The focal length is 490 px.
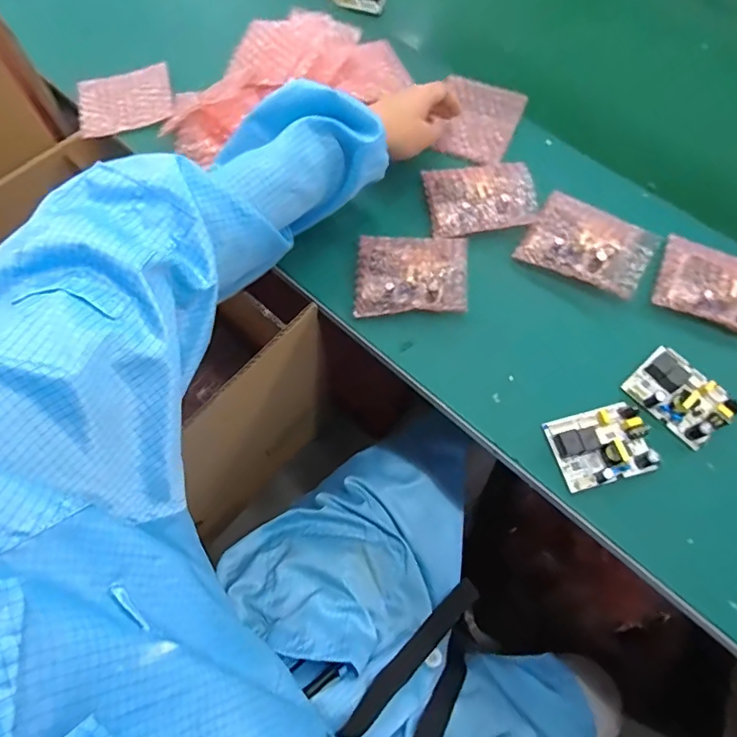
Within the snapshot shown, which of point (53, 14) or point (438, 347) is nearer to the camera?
point (438, 347)

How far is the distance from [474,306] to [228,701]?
1.250ft

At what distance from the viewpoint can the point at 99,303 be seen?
308mm

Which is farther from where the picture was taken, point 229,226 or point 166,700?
point 229,226

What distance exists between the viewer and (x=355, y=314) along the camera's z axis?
49.2 centimetres

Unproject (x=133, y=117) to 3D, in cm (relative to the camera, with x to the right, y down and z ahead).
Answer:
(-29.4, -31.5, 61.2)

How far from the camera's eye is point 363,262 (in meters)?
0.506

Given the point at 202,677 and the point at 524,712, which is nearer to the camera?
the point at 202,677

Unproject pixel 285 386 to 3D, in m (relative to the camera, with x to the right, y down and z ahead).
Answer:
(-0.099, 0.021, 0.588)

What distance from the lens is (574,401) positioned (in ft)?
1.518

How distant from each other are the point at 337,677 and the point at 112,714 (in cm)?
29.3

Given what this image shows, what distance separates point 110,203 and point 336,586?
41.8 cm

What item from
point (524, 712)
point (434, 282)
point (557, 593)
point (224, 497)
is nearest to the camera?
point (434, 282)

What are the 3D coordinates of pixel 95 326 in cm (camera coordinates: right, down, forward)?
(-16.4, -2.5, 29.4)

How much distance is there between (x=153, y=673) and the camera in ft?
0.779

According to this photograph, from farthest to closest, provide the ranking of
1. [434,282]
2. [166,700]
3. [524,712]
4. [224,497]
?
1. [224,497]
2. [524,712]
3. [434,282]
4. [166,700]

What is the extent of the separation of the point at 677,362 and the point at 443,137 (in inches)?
13.96

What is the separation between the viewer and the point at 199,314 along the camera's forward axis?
378 mm

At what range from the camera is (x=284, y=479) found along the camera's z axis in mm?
1031

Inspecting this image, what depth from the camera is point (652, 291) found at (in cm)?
49.4

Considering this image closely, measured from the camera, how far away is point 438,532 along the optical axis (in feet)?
1.910

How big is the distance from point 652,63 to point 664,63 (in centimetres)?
1.5

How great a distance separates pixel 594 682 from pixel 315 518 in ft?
1.708
